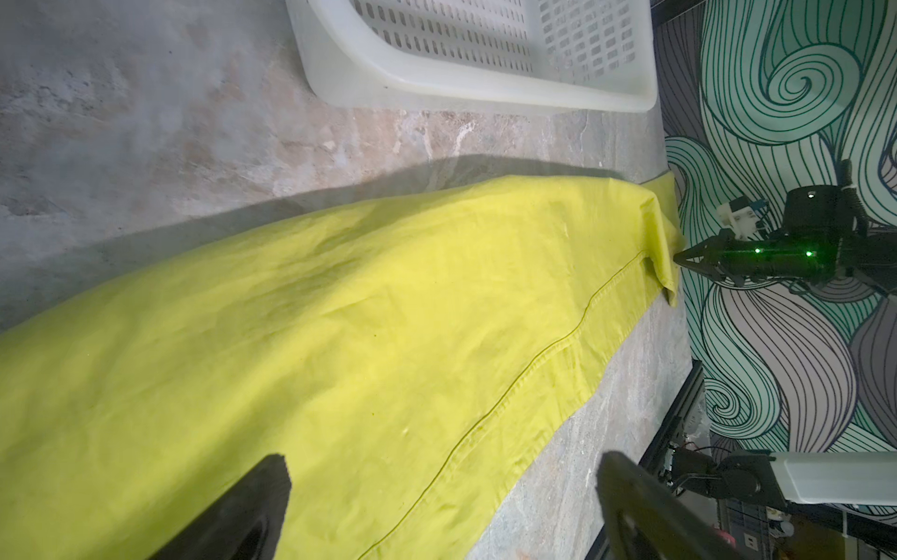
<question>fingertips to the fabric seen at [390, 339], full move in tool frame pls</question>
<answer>38 millimeters left, then 47 millimeters down, then 122 millimeters forward</answer>
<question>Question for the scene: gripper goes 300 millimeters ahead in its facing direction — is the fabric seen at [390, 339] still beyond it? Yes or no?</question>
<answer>No</answer>
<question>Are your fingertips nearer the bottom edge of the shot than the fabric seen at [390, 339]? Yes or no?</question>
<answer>Yes</answer>
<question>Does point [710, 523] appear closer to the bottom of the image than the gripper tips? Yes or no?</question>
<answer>Yes</answer>
